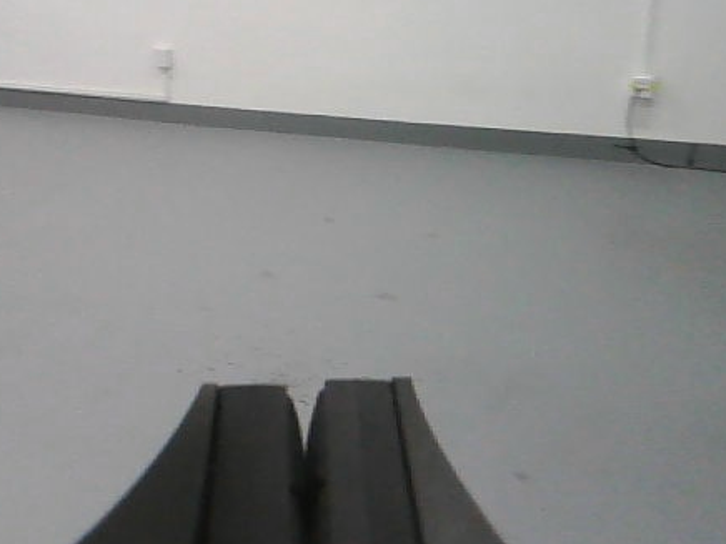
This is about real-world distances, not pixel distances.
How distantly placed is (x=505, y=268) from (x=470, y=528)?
222.1 centimetres

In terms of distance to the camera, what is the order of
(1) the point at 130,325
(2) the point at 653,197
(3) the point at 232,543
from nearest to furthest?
(3) the point at 232,543 < (1) the point at 130,325 < (2) the point at 653,197

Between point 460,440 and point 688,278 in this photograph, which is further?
point 688,278

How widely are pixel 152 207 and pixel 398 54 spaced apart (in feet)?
4.012

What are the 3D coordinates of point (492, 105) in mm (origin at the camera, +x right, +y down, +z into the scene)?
(507, -658, 3267)

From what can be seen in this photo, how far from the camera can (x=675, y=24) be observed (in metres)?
2.961

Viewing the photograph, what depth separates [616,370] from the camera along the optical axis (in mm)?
1836

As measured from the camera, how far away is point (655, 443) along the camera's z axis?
1605 mm

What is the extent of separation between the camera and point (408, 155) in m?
3.262

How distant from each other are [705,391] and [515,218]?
99.3 centimetres

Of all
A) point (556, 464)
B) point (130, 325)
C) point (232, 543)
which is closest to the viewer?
point (232, 543)

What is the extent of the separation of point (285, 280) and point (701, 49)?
5.829 ft

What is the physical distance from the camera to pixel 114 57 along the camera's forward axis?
12.122 ft

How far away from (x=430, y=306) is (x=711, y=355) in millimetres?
633

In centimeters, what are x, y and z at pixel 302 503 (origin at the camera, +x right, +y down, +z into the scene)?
(-0.9, 3.3, 11.9)

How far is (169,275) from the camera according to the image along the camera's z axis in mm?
2234

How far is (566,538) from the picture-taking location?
54.07 inches

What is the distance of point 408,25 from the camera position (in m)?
3.237

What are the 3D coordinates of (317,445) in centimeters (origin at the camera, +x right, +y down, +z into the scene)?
(-0.8, 2.8, 13.5)

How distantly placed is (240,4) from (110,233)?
1.382m

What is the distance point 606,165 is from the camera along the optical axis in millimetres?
3144

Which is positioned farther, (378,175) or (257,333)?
(378,175)
